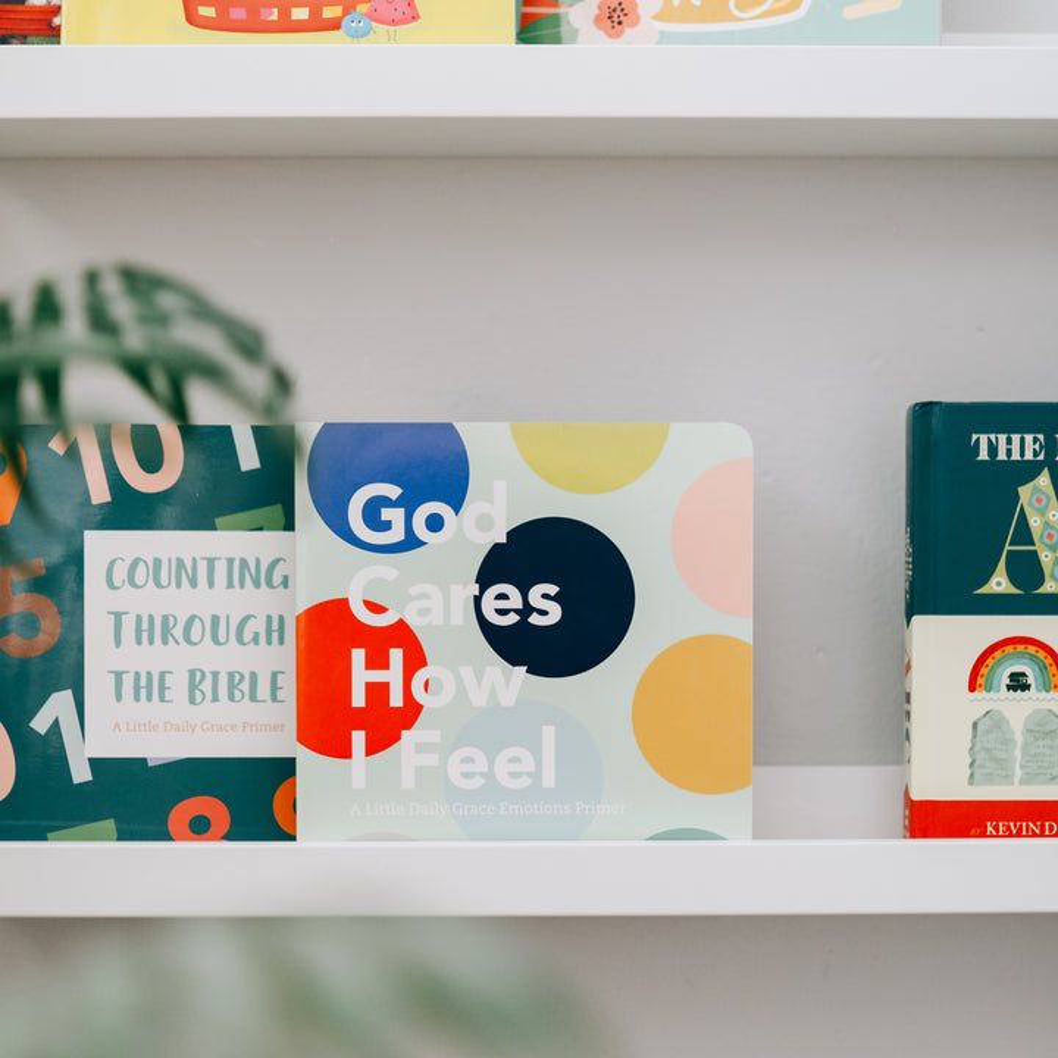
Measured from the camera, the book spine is seven hundred five millimetres away.
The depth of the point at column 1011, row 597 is seven hundred millimetres.
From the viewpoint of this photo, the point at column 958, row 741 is six hundred ninety-eight millimetres away.
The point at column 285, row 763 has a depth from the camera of six hundred ninety-five millimetres.
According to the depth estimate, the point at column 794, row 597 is seven hundred eighty-seven millimetres from the camera.
